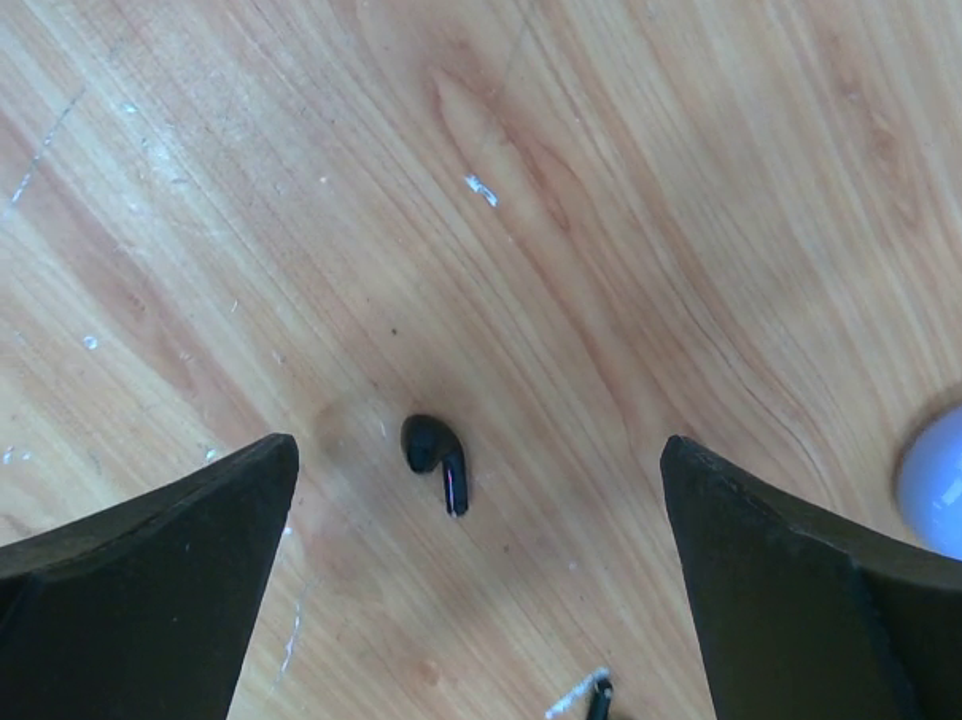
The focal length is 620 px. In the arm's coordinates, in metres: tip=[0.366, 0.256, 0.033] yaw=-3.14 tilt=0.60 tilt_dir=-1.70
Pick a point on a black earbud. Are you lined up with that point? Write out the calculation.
Black earbud: at (430, 439)
Where the gripper would land, going straight down: (474, 426)
Gap right in the picture ≈ -0.012 m
Gap up in the picture ≈ 0.001 m
Picture right, in the arm's axes = (cos(yaw), sin(yaw)) = (cos(-3.14), sin(-3.14)) = (-1.000, -0.002)
Picture up, in the arm's axes = (-sin(yaw), cos(yaw)) = (0.002, -1.000)
Move = gap right × picture right + gap up × picture up = -0.012 × (-1.000, -0.002) + 0.001 × (0.002, -1.000) = (0.012, -0.001) m
Goal = tip + move = (0.366, 0.256) + (0.012, -0.001) = (0.378, 0.255) m
Length of the move = √(0.012² + (-0.001)²) = 0.012 m
Lined up (within 0.02 m)? 0.012 < 0.02, so yes
